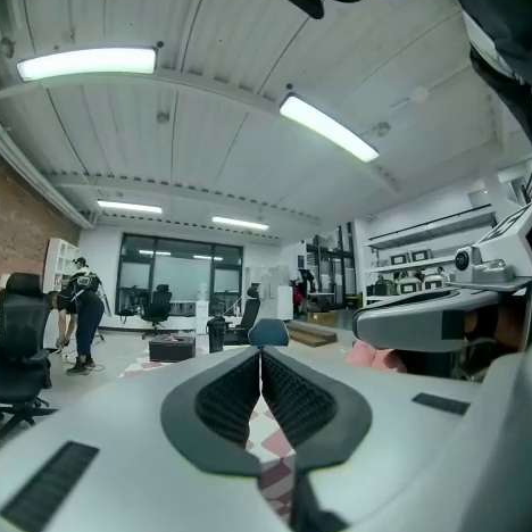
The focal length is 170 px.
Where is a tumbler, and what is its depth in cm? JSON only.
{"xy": [216, 334], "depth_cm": 80.4}
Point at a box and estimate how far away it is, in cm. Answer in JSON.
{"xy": [173, 349], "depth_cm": 68.7}
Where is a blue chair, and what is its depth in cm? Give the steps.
Position in the image: (267, 334)
Endpoints: (247, 334), (287, 331)
Size in the image = sqrt((287 - 247)^2 + (334 - 331)^2) = 40 px
Actual size ≈ 44.8 cm
Distance = focal length * actual size / size in the image = 170 * 44.8 / 40 = 190.4 cm
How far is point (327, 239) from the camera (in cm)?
694.2
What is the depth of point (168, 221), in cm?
437.6
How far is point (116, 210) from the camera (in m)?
3.468
